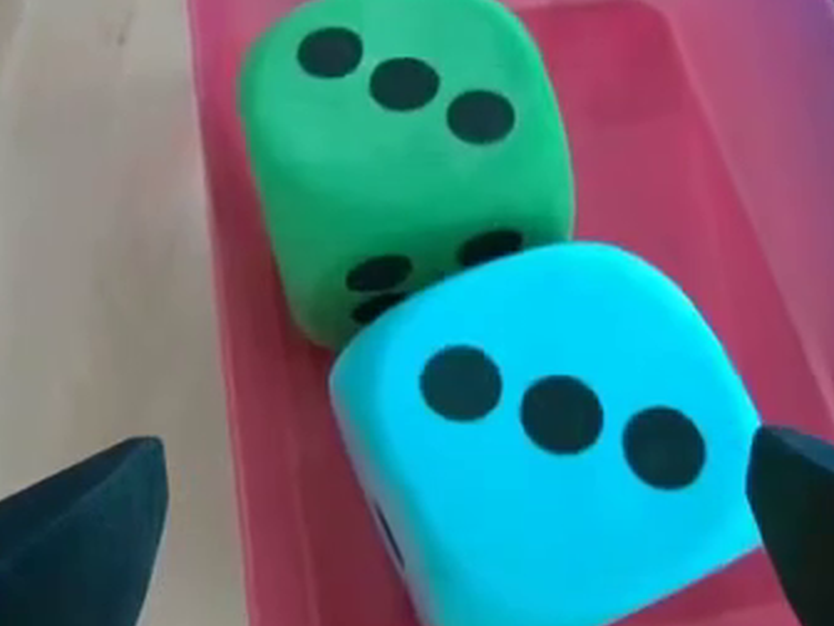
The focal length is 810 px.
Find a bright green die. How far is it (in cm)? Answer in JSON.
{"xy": [400, 145], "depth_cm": 19.4}
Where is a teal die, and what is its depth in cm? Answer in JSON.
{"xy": [557, 445], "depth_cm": 16.4}
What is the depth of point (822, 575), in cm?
9.3
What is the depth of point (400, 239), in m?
0.194
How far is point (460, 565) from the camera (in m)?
0.158
